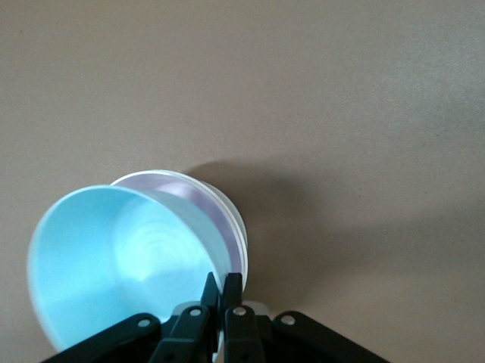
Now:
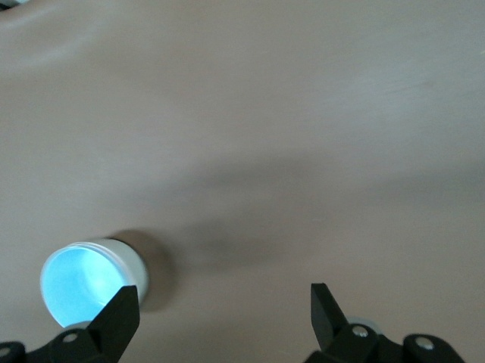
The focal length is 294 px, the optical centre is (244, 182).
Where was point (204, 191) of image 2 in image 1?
[378, 83]
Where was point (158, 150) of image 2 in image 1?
[290, 15]
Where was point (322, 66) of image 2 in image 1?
out of view
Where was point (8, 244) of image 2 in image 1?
[22, 202]
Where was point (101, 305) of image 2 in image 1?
[175, 299]
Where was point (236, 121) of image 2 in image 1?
out of view
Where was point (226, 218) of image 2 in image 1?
[420, 133]
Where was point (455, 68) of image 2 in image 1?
out of view
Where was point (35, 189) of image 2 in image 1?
[68, 108]
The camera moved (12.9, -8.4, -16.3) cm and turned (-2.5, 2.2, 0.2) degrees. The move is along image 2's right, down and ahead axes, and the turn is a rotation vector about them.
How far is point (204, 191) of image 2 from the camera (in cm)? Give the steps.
Match in image 1: (378, 83)
Lens distortion: small
With the camera's turn undone = (378, 83) rotated by (2.5, -2.2, -0.2) degrees = (366, 70)
Disparity in x = 366 - 204 = 162 px
Pixels from centre = 366 - 244 = 122 px
Depth = (focal length * move right - pixels from centre * move ahead) / disparity = (294 * 12.9 - 122 * (-16.3)) / 162 = (3792.6 - (-1988.6)) / 162 = 5781.2 / 162 = 35.7 cm
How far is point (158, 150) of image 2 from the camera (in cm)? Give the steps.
Match in image 1: (290, 15)
Lens distortion: small
With the camera's turn undone = (290, 15) rotated by (2.5, -2.2, -0.2) degrees = (279, -2)
Disparity in y = -2 - 150 = -152 px
Pixels from centre = -2 - 182 = -184 px
Depth = (focal length * move down - pixels from centre * move ahead) / disparity = (294 * (-8.4) - (-184) * (-16.3)) / (-152) = (-2469.6 - 2999.2) / (-152) = -5468.8 / (-152) = 36.0 cm
